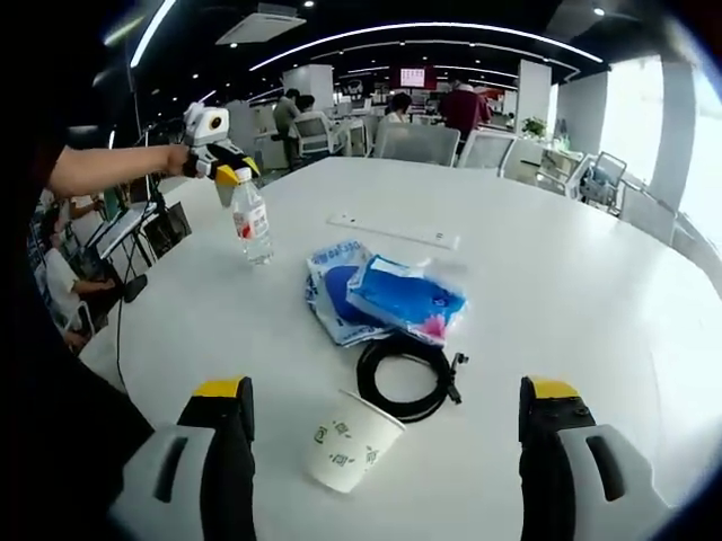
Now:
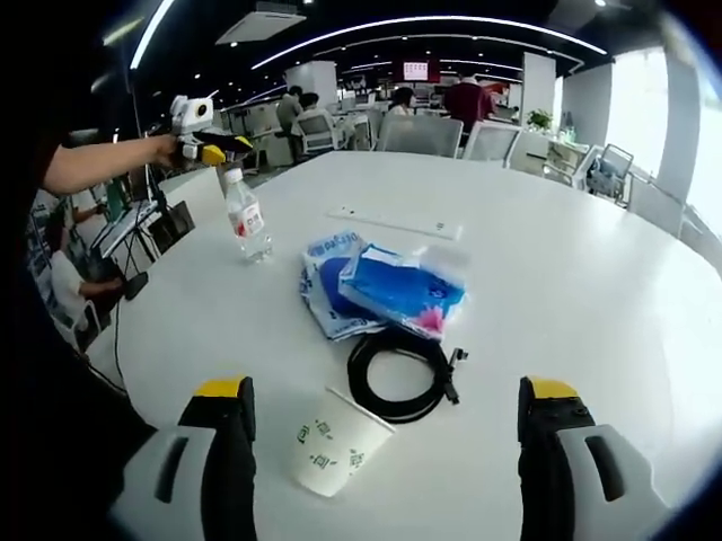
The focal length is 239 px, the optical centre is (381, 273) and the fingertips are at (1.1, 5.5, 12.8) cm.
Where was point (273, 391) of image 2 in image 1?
[283, 395]
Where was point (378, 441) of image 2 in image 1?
[391, 439]
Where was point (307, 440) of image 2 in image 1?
[325, 440]
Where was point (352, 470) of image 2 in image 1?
[368, 466]
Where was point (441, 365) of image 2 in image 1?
[444, 369]
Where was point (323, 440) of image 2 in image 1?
[341, 439]
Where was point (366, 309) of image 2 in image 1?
[373, 317]
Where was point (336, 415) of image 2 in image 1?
[354, 415]
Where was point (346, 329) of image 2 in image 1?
[355, 336]
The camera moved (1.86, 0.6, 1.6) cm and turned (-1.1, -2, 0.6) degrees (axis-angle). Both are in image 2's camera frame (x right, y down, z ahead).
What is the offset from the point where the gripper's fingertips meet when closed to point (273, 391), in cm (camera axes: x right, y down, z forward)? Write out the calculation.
Same point in image 1: (283, 395)
Lens distortion: too large to triangulate
Estimated depth ≈ 23.4 cm
Right of the camera ≈ -12.7 cm
Down from the camera ≈ 13.9 cm
From the fingertips = (right, down, depth) − fingertips = (-12.7, 13.9, 23.4) − (1.1, 5.5, 12.8) = (-13.8, 8.4, 10.6) cm
Between the fingers? no
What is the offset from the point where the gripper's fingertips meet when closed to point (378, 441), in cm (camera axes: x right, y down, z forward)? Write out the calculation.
Same point in image 1: (391, 439)
Lens distortion: too large to triangulate
Estimated depth ≈ 15.4 cm
Right of the camera ≈ -0.3 cm
Down from the camera ≈ 13.2 cm
From the fingertips = (right, down, depth) − fingertips = (-0.3, 13.2, 15.4) − (1.1, 5.5, 12.8) = (-1.4, 7.7, 2.6) cm
Between the fingers? no
